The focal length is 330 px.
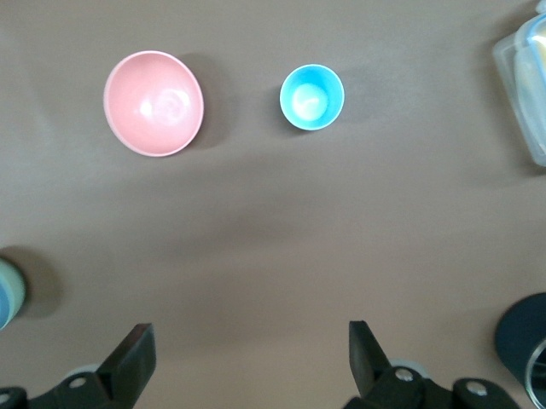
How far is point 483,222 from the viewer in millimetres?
496

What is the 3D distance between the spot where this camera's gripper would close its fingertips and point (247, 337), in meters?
0.443

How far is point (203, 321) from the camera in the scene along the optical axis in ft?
1.874

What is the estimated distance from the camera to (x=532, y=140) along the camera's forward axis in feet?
1.450

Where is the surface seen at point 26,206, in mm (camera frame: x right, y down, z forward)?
(-415, 1, 546)

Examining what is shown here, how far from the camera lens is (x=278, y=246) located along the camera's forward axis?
20.75 inches

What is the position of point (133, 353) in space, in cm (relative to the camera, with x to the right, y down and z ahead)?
(-5.4, 5.7, 12.6)

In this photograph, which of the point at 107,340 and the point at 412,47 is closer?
the point at 412,47

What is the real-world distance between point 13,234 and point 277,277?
0.458 metres

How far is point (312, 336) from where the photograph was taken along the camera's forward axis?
1.843 feet

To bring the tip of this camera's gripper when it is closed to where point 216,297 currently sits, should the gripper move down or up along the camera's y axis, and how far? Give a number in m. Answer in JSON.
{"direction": "down", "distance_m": 0.096}

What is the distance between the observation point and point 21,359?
62.1cm

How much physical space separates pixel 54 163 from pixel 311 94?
420 millimetres

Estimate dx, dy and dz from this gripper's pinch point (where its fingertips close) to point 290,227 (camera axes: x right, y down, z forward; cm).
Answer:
(3.5, -2.7, 35.4)

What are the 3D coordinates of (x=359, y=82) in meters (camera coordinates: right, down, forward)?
(0.119, -0.175, 0.464)

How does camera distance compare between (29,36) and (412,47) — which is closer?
(412,47)

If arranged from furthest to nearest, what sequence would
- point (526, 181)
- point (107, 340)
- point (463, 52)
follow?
point (107, 340), point (526, 181), point (463, 52)

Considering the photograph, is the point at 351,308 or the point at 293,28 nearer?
the point at 293,28

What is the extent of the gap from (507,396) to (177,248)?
50.4 cm

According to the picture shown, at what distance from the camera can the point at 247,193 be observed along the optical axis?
51.1 centimetres

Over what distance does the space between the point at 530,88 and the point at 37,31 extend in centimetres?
67.1

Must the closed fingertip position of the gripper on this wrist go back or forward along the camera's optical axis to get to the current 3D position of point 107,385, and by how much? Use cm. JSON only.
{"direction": "back", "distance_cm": 5.4}

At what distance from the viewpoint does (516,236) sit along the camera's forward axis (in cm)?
49.7

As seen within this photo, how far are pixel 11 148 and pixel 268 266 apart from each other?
0.454m

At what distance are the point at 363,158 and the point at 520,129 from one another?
222 mm

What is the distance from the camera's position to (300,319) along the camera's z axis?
0.556m

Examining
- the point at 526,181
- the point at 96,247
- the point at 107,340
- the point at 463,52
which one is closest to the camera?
the point at 463,52
